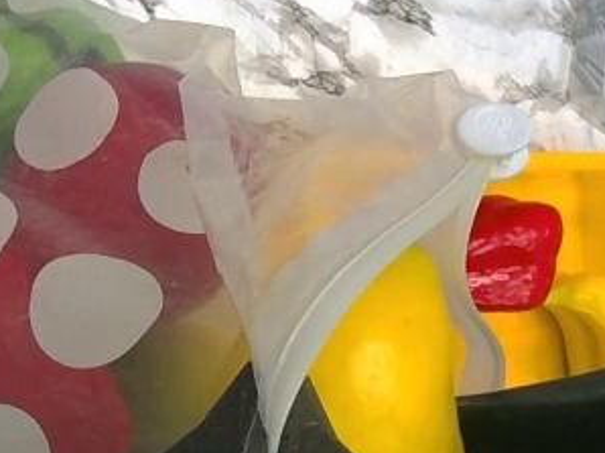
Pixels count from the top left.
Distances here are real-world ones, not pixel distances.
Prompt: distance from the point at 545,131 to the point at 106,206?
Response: 48 cm

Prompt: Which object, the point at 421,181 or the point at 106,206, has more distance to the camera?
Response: The point at 106,206

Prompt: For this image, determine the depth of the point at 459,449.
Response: 19 cm

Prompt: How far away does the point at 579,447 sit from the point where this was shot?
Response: 19 cm

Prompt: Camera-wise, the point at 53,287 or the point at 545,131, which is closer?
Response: The point at 53,287

